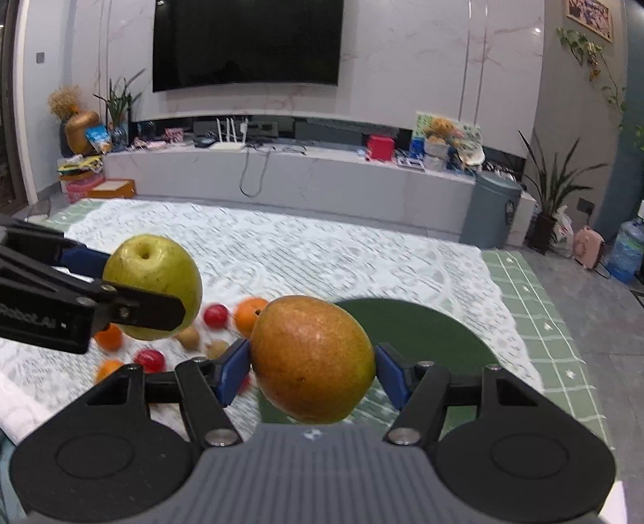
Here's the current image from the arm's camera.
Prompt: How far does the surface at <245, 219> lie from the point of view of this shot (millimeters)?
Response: I'd say 611 mm.

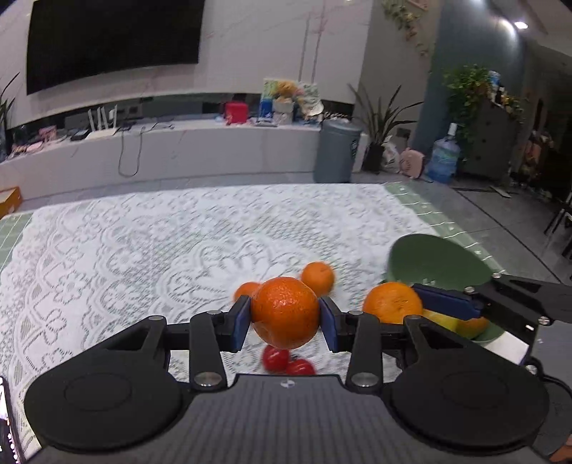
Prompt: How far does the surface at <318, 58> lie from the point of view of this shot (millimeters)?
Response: I'd say 1570 mm.

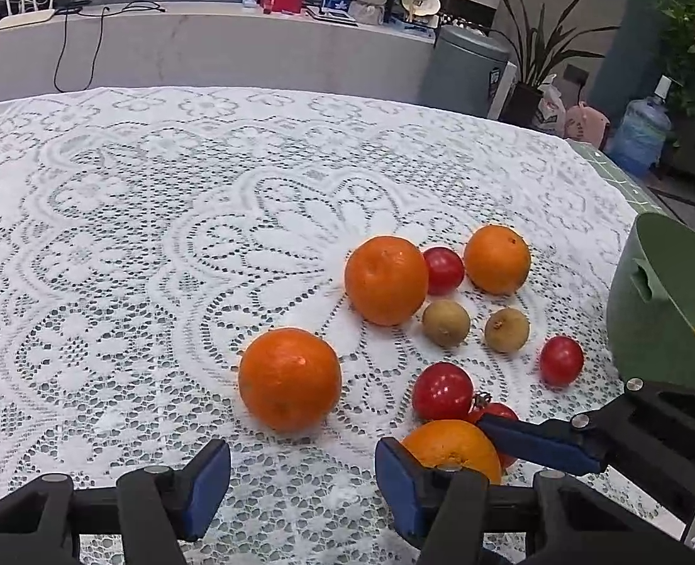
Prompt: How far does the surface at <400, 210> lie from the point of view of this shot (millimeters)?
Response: I'd say 364 mm.

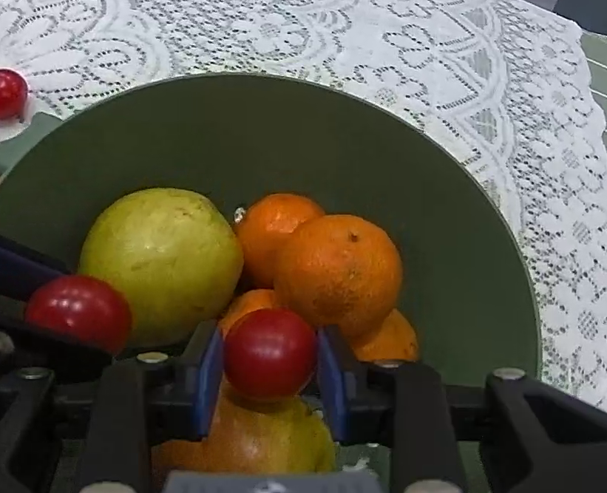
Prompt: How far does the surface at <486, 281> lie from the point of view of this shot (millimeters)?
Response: I'd say 208 mm.

